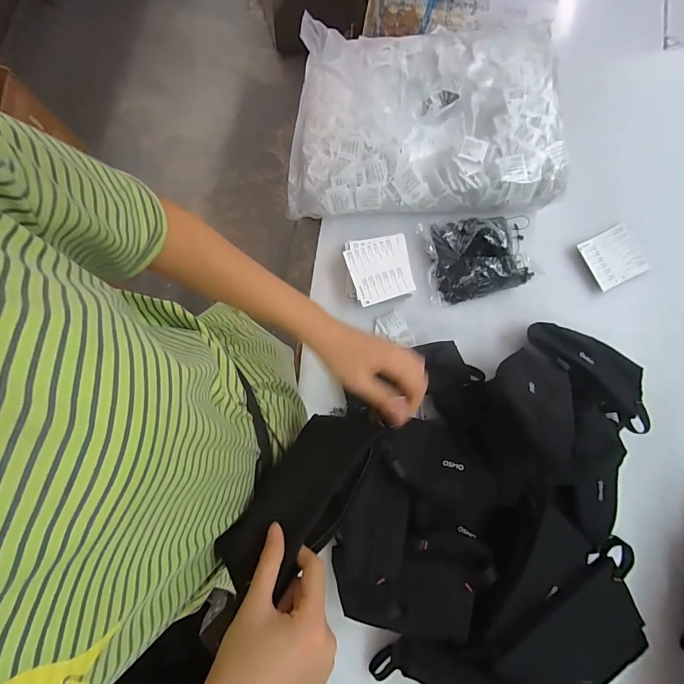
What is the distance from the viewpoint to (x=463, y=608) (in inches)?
17.61

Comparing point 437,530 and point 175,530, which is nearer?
point 175,530

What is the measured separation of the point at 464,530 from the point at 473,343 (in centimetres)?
29.3

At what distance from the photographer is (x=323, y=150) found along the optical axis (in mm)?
606

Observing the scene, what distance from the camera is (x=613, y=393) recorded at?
55.1cm

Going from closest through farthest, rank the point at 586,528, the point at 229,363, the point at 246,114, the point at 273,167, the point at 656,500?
1. the point at 229,363
2. the point at 586,528
3. the point at 656,500
4. the point at 273,167
5. the point at 246,114

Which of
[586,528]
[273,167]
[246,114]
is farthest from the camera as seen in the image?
[246,114]

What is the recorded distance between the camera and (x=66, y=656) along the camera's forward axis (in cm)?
18.1

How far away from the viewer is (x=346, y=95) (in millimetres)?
606

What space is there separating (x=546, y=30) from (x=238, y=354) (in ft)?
2.526

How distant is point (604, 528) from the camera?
0.487 m

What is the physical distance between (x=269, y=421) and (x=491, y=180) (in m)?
0.502

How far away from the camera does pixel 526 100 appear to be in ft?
1.932

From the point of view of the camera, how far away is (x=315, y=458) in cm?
37.0

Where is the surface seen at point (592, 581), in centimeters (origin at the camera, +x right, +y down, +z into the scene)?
(31.2, 29.7, 44.9)

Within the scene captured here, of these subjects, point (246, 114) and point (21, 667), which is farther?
point (246, 114)

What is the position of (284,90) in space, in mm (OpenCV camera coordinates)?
(-262, -1152, 1652)

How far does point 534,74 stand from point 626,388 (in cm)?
53.0

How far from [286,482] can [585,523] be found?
40.7 cm

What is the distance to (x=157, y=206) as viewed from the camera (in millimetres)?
316

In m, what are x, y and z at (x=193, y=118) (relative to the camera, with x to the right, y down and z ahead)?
(-0.731, -1.100, 1.774)

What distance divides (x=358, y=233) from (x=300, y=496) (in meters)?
0.455

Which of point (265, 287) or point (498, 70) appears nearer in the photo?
point (265, 287)
